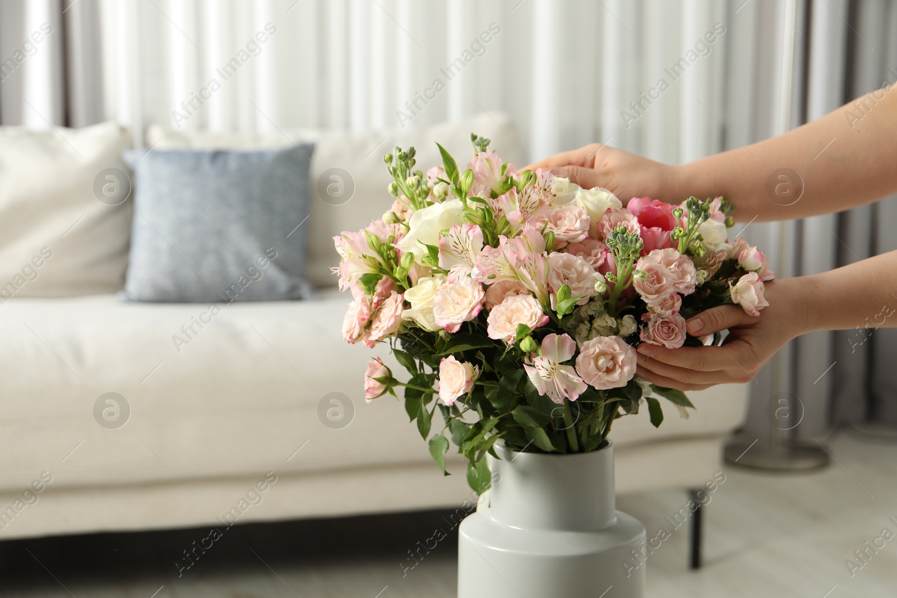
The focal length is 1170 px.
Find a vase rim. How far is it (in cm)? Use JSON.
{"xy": [553, 454], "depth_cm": 114.4}
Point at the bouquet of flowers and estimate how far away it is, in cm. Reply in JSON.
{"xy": [531, 300], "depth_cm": 106.3}
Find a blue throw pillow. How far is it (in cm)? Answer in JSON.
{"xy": [219, 225], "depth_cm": 245.0}
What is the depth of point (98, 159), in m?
2.580
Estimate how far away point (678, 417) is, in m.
2.169
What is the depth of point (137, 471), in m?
1.956
